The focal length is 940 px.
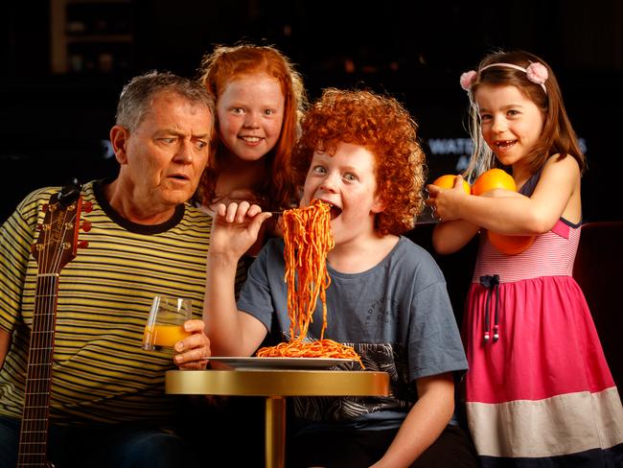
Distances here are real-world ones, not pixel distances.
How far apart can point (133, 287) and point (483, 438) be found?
1.08 metres

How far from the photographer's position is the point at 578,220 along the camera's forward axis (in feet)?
9.45

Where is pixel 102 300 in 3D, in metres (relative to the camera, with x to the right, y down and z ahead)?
(-0.60, 0.19, 2.70)

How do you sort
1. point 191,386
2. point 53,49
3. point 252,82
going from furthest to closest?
point 53,49, point 252,82, point 191,386

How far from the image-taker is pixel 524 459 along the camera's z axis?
2629 mm

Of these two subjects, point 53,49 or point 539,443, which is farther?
point 53,49

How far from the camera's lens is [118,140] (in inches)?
113

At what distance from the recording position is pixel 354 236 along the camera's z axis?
2.63 meters

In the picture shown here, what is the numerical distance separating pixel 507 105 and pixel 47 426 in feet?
5.21

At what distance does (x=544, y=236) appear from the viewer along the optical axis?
278 centimetres

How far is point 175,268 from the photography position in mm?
2750

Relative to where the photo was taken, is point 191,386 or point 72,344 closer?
point 191,386

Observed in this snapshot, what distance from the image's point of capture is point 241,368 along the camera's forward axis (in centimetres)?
219

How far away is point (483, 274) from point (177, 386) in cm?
110

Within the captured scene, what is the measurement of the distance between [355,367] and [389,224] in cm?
41

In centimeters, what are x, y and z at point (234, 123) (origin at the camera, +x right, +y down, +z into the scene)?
(-28, -40, 339)

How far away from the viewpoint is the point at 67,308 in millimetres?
2695

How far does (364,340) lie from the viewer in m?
2.56

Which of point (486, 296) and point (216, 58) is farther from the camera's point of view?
point (216, 58)

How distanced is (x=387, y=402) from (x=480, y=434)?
0.31 m

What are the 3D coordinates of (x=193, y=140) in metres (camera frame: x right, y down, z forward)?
(-0.35, -0.27, 2.77)

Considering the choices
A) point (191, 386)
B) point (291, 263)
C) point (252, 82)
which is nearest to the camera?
point (191, 386)

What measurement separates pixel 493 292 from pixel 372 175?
51 cm
